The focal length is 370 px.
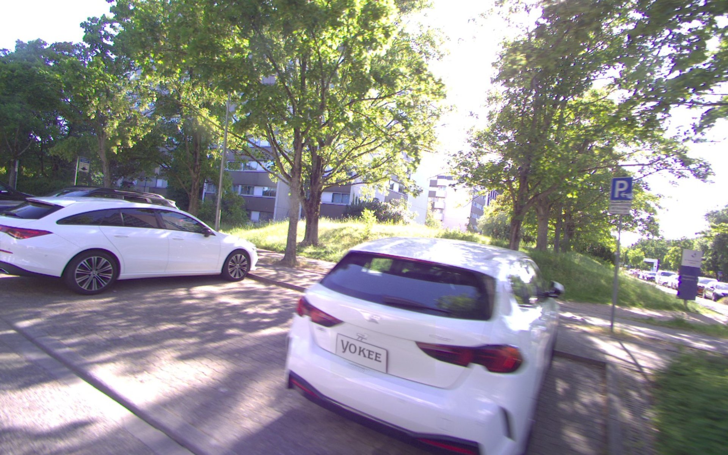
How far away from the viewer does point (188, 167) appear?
21.6 m

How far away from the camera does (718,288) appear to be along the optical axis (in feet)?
91.1

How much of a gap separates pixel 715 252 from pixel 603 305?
87.3 m

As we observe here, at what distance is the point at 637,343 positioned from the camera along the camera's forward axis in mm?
6486

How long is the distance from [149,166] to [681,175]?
86.6ft

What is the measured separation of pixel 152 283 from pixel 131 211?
1448 millimetres

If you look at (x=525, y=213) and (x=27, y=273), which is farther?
(x=525, y=213)

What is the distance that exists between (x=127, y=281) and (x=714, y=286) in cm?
3759

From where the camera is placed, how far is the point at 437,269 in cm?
247

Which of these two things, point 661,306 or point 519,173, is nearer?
point 519,173

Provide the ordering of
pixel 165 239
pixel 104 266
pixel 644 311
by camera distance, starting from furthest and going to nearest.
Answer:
pixel 644 311 > pixel 165 239 > pixel 104 266

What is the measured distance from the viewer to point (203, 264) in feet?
23.9

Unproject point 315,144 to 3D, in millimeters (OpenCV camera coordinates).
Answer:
(-1392, -2498, 10377)

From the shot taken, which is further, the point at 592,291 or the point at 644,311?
the point at 592,291

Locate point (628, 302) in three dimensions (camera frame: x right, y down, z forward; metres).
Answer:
(9.08, 2.16, 12.95)

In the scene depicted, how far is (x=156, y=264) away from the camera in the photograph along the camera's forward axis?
256 inches

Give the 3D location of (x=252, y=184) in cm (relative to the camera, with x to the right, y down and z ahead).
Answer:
(-1371, -617, 4542)

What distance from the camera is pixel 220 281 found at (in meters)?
7.86

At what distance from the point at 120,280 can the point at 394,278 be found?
5.42 metres

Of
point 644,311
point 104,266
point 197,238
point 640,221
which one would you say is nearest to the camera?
point 104,266

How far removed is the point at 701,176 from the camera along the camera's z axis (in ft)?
44.2

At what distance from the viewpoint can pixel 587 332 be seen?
685 cm

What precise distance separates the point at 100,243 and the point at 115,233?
0.28 metres
